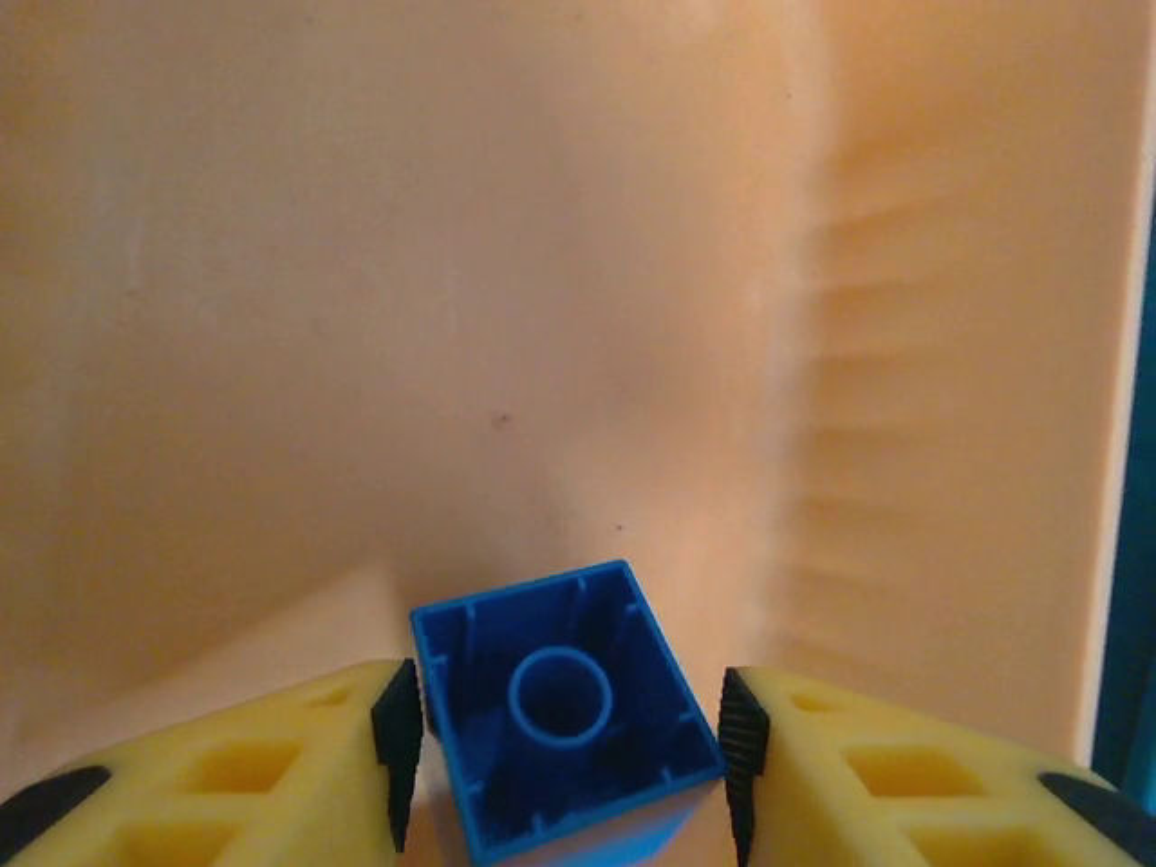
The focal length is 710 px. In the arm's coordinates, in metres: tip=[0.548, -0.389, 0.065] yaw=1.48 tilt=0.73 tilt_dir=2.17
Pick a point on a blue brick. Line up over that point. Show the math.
Blue brick: pixel (542, 698)
Spot straight below the gripper: (561, 692)
Error right in the picture ≈ 0.000 m
Error up in the picture ≈ -0.002 m
Picture right, in the arm's axes = (cos(yaw), sin(yaw)) = (cos(1.48), sin(1.48)) = (0.091, 0.996)
Picture up, in the arm's axes = (-sin(yaw), cos(yaw)) = (-0.996, 0.091)
Move = error right * picture right + error up * picture up = 0.000 * (0.091, 0.996) + (-0.002) * (-0.996, 0.091) = (0.002, 0.000) m
New position = tip + move = (0.548, -0.389) + (0.002, 0.000) = (0.550, -0.389) m
Distance to move = sqrt(0.002^2 + 0.000^2) = 0.002 m
Lined up to begin with (within 0.02 m)? 0.002 < 0.02, so yes
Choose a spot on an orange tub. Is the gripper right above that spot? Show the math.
Orange tub: pixel (362, 326)
Spot straight below the gripper: (561, 692)
Error right in the picture ≈ -0.017 m
Error up in the picture ≈ 0.052 m
Picture right, in the arm's axes = (cos(yaw), sin(yaw)) = (cos(1.48), sin(1.48)) = (0.091, 0.996)
Picture up, in the arm's axes = (-sin(yaw), cos(yaw)) = (-0.996, 0.091)
Move = error right * picture right + error up * picture up = -0.017 * (0.091, 0.996) + 0.052 * (-0.996, 0.091) = (-0.053, -0.012) m
New position = tip + move = (0.548, -0.389) + (-0.053, -0.012) = (0.495, -0.401) m
Distance to move = sqrt((-0.053)^2 + (-0.012)^2) = 0.054 m
Lined up (within 0.02 m)? 0.054 >= 0.02, so no
